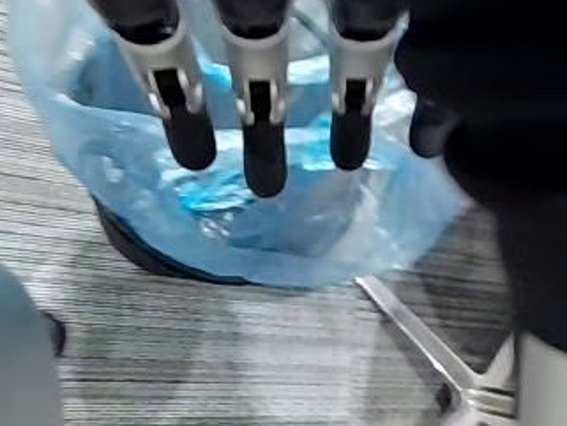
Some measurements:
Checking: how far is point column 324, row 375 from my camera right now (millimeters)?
631mm
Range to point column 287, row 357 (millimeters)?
620mm
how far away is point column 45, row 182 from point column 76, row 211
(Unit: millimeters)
40mm
